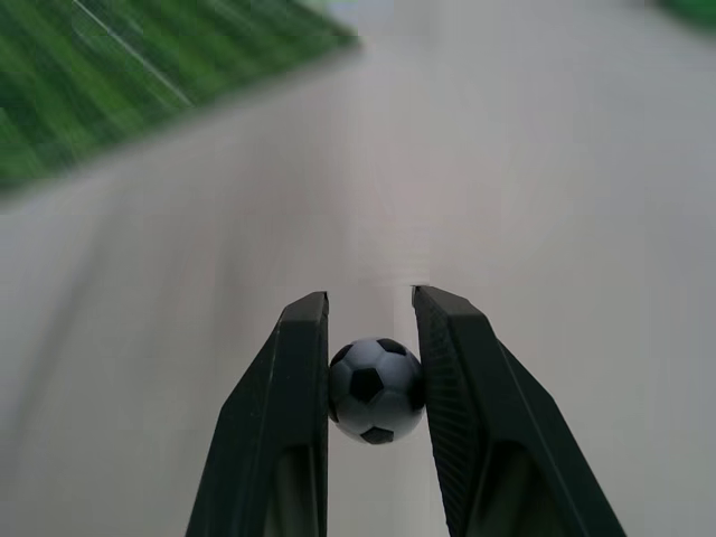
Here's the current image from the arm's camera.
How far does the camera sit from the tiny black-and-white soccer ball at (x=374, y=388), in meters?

~0.083 m.

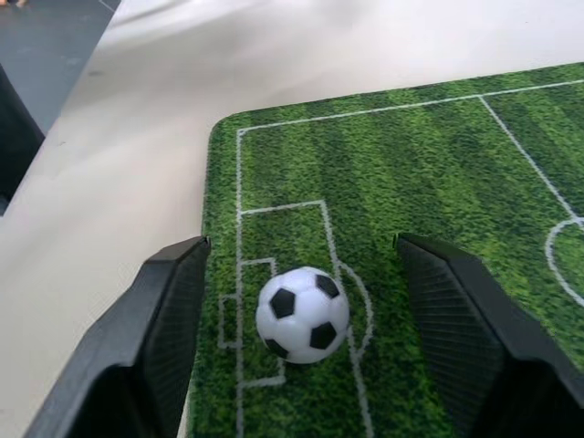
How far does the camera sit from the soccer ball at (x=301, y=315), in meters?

~0.086 m.

